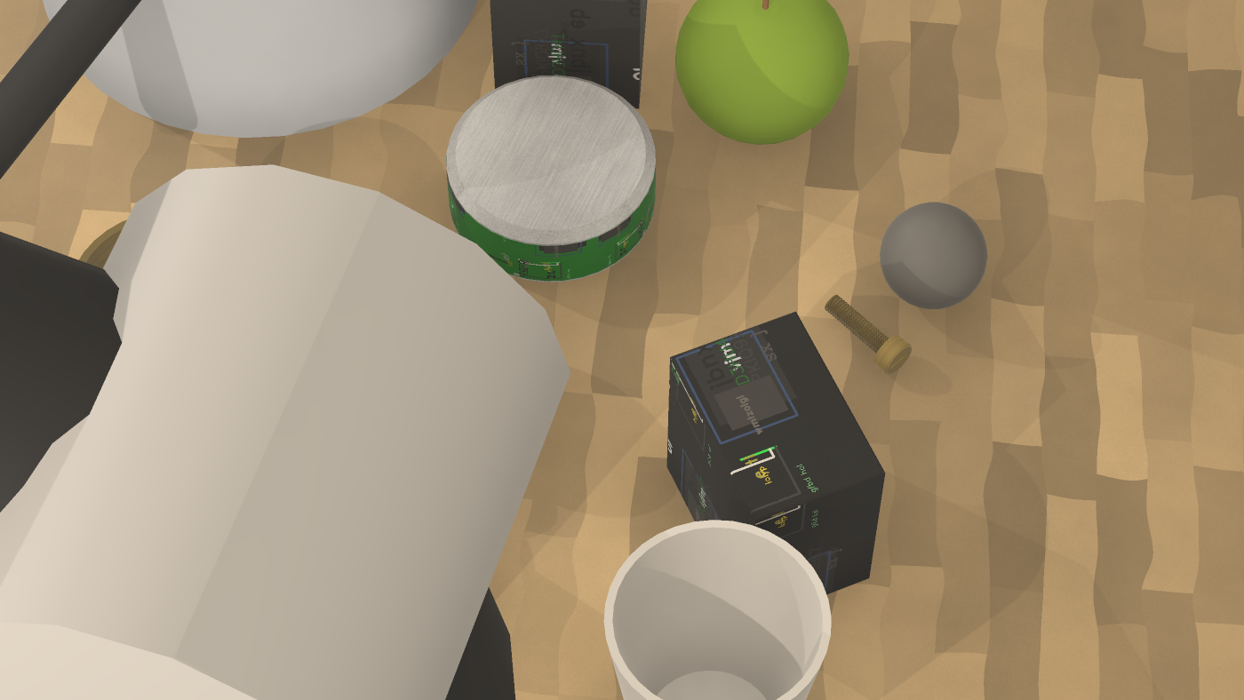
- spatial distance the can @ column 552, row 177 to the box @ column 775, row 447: 181 millimetres
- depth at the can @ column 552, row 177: 1186 millimetres
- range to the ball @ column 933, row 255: 1161 millimetres
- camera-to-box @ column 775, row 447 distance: 1064 millimetres
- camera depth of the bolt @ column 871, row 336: 1174 millimetres
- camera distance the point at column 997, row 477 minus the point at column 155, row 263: 634 millimetres
